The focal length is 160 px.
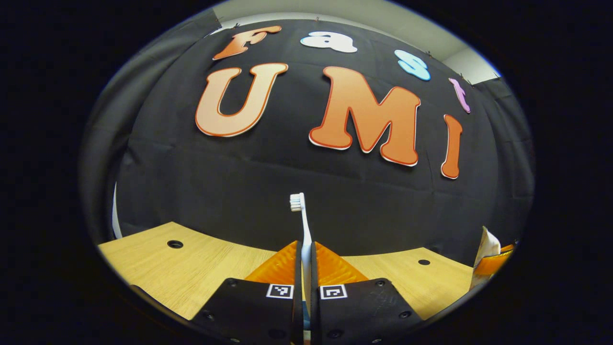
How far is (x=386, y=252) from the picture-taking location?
47.1cm

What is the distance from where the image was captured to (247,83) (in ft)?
1.242

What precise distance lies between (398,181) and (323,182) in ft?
0.879

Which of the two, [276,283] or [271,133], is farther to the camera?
[271,133]

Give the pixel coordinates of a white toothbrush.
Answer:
[306,241]

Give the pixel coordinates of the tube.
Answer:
[486,246]

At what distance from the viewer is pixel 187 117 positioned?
0.371 meters

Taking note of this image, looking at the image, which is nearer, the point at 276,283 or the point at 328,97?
the point at 276,283

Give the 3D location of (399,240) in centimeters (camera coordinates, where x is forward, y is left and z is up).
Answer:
(46.5, -36.7, -28.6)

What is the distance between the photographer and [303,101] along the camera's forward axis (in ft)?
1.312

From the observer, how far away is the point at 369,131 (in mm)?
419

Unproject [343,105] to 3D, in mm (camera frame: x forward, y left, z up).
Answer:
(406, -113, 239)

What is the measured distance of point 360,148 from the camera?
428 millimetres

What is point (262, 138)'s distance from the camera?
0.401m

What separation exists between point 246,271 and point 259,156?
36.2 cm

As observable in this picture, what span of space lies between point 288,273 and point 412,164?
544mm

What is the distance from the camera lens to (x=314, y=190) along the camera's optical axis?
1.404 ft

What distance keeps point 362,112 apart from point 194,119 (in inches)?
21.34
